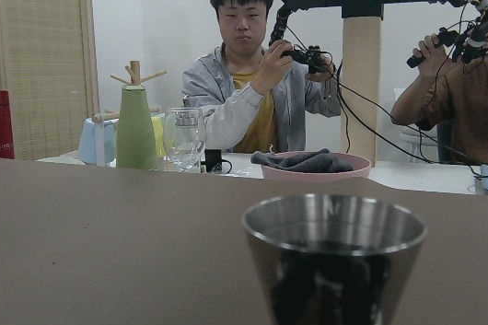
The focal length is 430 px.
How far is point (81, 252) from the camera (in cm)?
37.1
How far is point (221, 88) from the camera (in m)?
1.38
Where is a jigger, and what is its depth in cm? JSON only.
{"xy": [334, 255], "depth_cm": 9.0}
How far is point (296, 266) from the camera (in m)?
0.10
